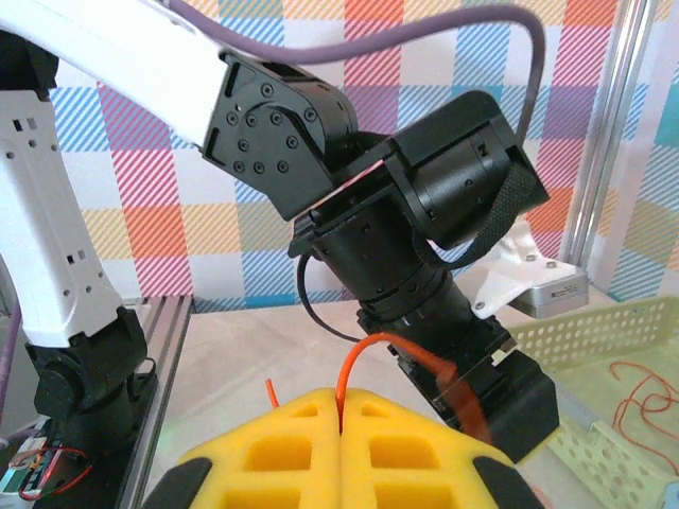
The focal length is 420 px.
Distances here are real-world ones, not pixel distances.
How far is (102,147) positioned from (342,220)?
525mm

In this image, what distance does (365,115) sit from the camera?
0.646m

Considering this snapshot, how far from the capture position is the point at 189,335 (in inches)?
23.85

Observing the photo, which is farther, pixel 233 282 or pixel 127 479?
pixel 233 282

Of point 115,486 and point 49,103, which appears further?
point 115,486

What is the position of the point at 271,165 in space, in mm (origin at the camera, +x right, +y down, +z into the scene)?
(-32, -45, 209)

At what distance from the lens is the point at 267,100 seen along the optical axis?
0.204 metres

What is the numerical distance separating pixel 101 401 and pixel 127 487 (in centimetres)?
8.1

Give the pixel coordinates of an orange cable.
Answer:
(366, 339)

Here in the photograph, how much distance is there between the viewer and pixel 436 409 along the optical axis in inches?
9.31

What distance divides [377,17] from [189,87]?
0.483 meters

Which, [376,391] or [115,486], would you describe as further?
[376,391]

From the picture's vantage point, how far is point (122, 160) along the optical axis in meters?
0.611

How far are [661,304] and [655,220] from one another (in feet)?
0.607

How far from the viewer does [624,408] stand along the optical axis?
18.32 inches

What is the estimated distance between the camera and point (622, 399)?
1.574 ft

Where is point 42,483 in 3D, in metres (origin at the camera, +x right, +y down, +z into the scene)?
(-0.262, 0.204, 0.372)

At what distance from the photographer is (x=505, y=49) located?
0.645 meters
